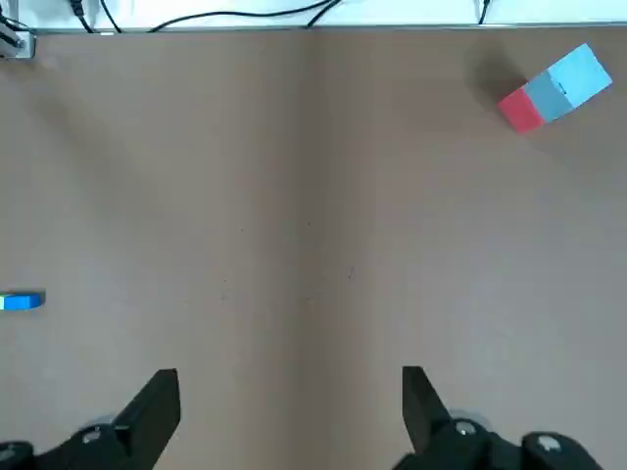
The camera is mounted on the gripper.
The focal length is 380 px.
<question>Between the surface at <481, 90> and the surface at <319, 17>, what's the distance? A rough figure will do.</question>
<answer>26cm</answer>
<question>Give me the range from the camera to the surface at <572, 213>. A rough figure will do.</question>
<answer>57cm</answer>
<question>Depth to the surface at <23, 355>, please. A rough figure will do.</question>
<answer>58cm</answer>
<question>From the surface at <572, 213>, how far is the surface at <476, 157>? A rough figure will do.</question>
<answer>17cm</answer>
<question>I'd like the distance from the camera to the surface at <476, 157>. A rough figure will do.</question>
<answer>56cm</answer>
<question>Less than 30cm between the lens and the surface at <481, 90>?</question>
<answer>no</answer>
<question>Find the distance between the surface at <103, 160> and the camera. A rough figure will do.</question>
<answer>57cm</answer>
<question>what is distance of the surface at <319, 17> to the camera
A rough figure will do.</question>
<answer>55cm</answer>
